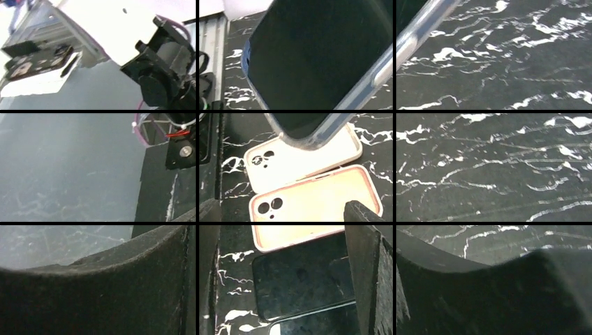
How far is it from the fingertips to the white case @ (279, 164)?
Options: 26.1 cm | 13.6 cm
26.1 cm
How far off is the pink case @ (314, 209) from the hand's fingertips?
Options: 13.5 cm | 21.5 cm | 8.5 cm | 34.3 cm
21.5 cm
